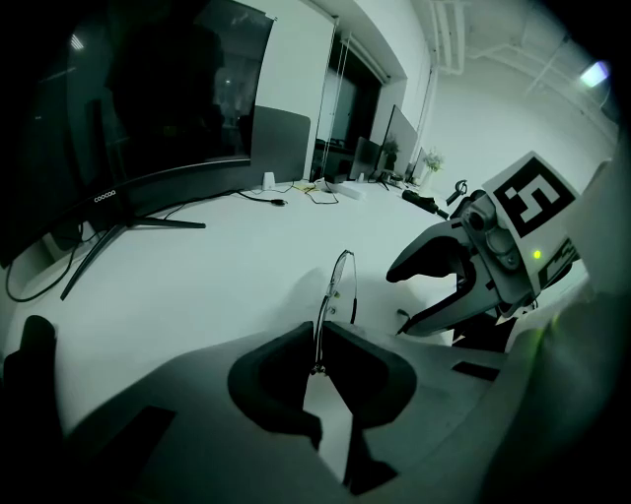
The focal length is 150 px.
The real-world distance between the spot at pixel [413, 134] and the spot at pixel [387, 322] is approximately 133.2 cm.
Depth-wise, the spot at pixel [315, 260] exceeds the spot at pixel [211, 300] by 9.0 cm.
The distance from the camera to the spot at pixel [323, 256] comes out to 26.0 cm.
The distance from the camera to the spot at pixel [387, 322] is 17.8 cm.
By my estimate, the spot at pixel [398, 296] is 21.4 cm from the camera.
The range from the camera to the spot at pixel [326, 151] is 91.5 cm.
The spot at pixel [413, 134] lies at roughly 82.5 cm from the camera.
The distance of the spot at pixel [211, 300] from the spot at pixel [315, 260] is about 16.4 cm.
